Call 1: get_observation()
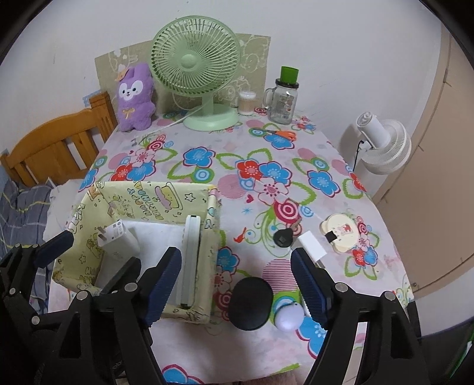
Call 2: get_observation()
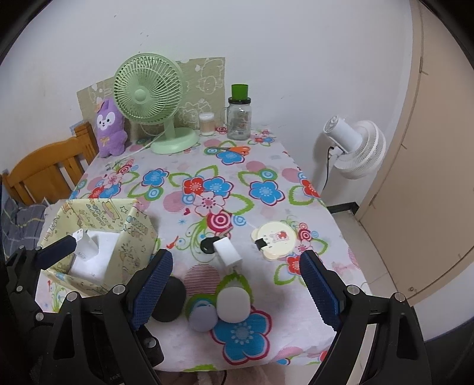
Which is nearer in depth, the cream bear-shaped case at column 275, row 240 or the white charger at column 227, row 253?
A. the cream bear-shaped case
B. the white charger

B

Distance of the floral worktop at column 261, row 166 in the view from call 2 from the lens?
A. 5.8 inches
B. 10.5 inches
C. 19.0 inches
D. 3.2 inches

C

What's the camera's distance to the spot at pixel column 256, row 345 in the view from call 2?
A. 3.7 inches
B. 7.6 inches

B

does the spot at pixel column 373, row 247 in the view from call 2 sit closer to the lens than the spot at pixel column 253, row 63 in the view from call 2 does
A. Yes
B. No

B

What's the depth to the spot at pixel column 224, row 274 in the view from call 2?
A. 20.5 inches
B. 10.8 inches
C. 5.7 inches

B

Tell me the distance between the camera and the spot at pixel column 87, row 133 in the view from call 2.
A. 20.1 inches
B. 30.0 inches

A

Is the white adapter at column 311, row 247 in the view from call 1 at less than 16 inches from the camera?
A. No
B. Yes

B

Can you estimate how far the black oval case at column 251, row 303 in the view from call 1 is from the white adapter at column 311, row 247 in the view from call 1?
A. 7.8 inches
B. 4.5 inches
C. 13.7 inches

B

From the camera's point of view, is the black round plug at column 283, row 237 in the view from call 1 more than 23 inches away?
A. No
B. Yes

A

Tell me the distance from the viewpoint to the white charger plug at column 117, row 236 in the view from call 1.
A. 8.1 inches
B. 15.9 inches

A

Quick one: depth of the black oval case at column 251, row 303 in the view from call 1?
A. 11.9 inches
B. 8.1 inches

B

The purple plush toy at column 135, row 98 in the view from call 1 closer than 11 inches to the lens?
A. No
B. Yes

A

